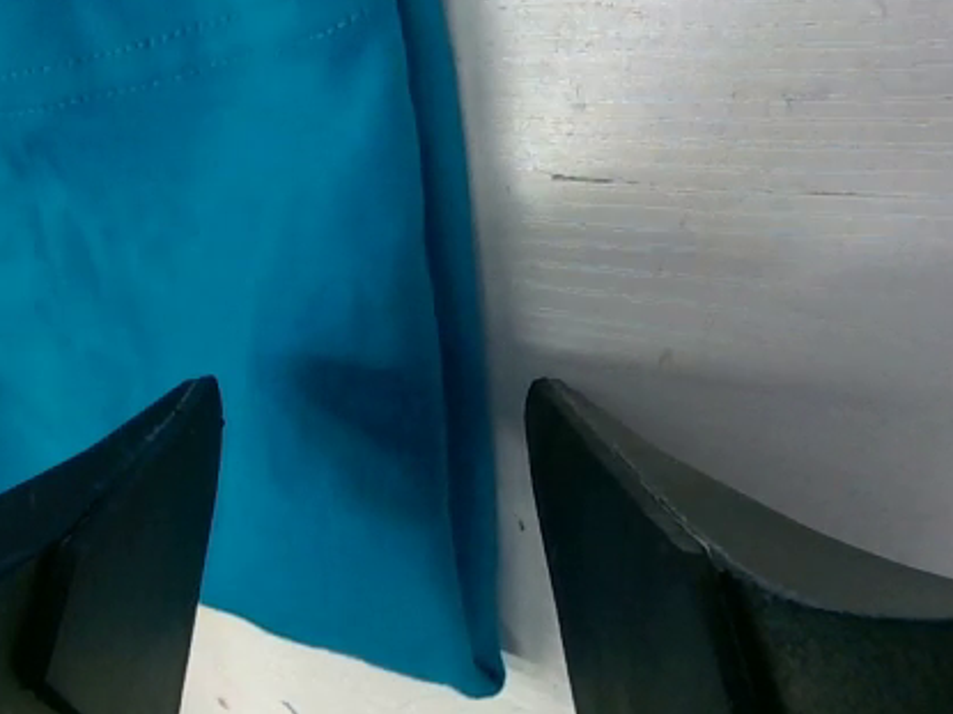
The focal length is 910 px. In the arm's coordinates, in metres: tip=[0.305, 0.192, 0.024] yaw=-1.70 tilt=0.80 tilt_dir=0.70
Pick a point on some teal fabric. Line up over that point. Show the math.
Teal fabric: at (122, 47)
Going straight down, the gripper lands at: (402, 384)
Offset right in the picture ≈ -0.057 m
Offset up in the picture ≈ 0.053 m
Picture right, in the arm's axes = (cos(yaw), sin(yaw)) = (cos(-1.70), sin(-1.70)) = (-0.129, -0.992)
Picture up, in the arm's axes = (-sin(yaw), cos(yaw)) = (0.992, -0.129)
Move = offset right × picture right + offset up × picture up = -0.057 × (-0.129, -0.992) + 0.053 × (0.992, -0.129) = (0.060, 0.050) m
New position = tip + move = (0.305, 0.192) + (0.060, 0.050) = (0.365, 0.242) m
Distance to move = √(0.060² + 0.050²) = 0.078 m
Lined up before moving (within 0.02 m)? 0.078 ≥ 0.02, so no
